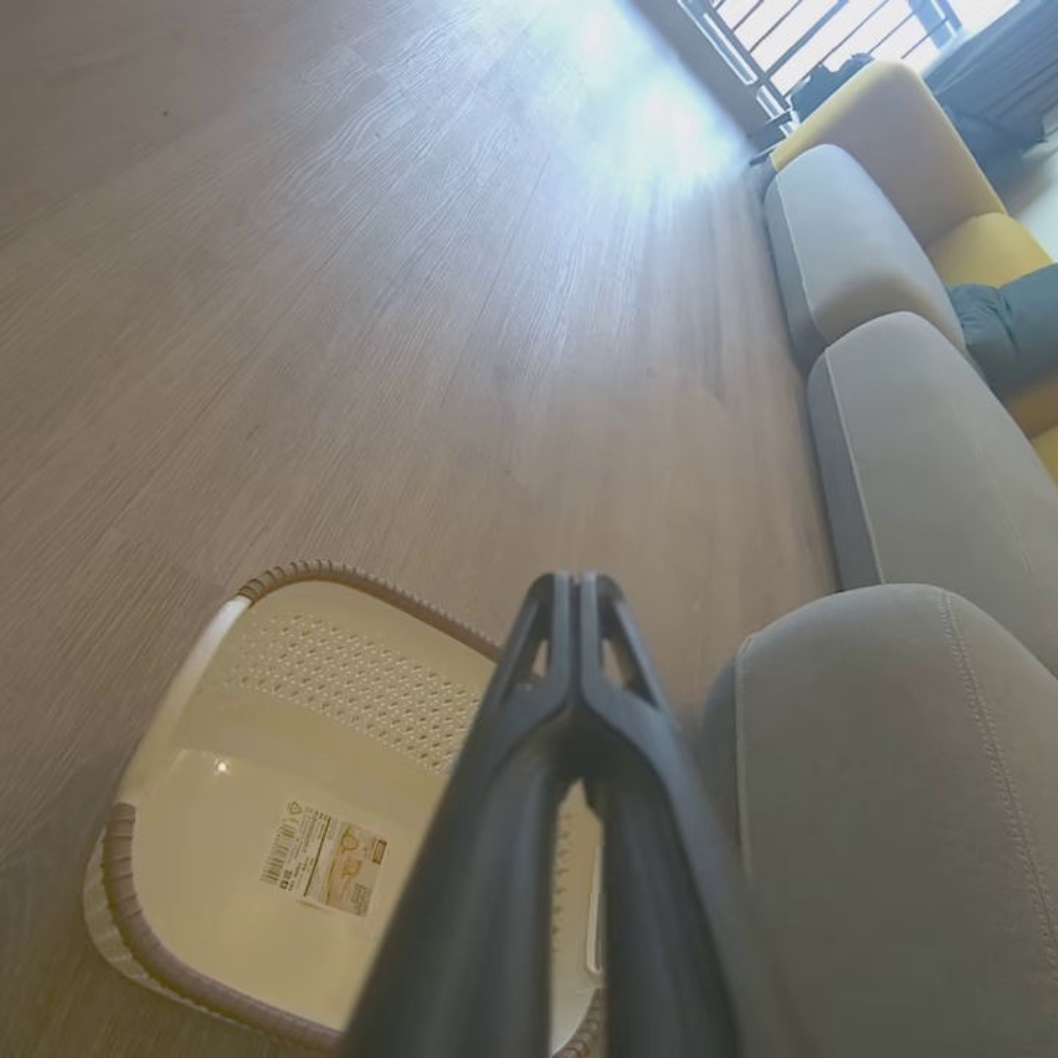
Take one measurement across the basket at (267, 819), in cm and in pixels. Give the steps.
Real size ≈ 22.3 cm
Endpoints: (192, 1003), (368, 577)
Size in pixels = √((368 - 192)² + (1003 - 577)²) = 461 px
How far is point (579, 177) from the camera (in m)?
1.486
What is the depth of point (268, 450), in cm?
63.4
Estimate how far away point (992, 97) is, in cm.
289.3
